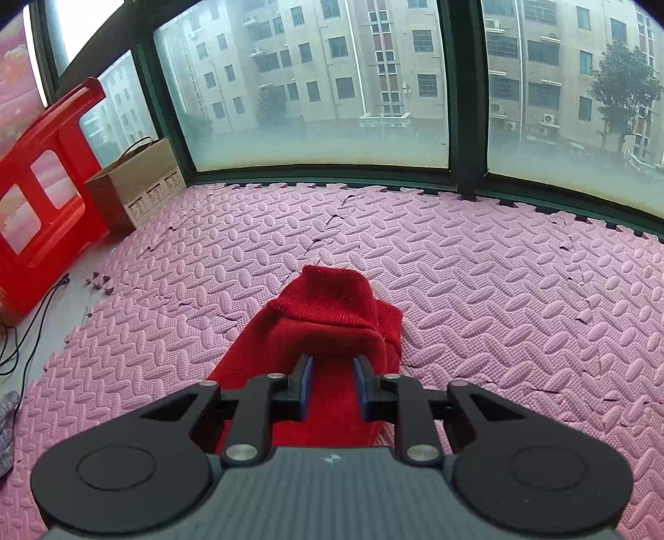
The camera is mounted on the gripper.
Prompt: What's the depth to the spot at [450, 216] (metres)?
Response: 0.357 metres

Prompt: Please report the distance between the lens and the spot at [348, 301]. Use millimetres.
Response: 205 millimetres

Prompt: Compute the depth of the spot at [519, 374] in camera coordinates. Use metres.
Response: 0.193 metres

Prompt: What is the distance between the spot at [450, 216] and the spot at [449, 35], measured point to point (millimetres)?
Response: 241 millimetres

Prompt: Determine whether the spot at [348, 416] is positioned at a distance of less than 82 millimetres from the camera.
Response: No

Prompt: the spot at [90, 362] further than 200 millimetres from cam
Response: Yes

